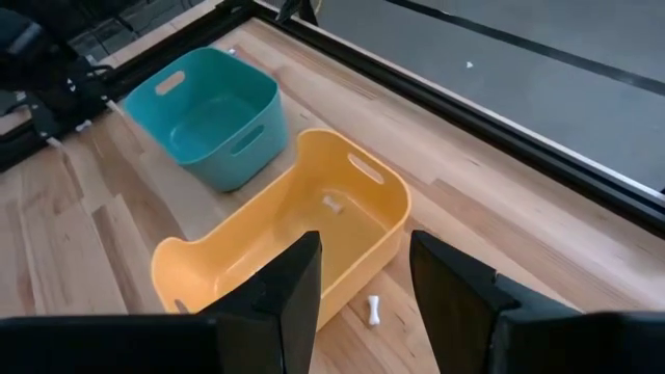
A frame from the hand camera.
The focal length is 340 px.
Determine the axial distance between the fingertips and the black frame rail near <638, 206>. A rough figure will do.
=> Approx. 17 centimeters.
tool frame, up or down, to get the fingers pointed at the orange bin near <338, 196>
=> To aim directly at the orange bin near <338, 196>, the end effector must shift, in its own frame, down.
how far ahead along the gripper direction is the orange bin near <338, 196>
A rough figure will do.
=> Approx. 25 centimeters.
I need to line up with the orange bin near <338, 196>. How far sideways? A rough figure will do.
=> Left 1 centimeter.
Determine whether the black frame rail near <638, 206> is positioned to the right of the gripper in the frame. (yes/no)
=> Yes.
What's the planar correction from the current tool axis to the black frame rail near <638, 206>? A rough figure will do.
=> It's 25 centimeters right and 6 centimeters down in the gripper's frame.
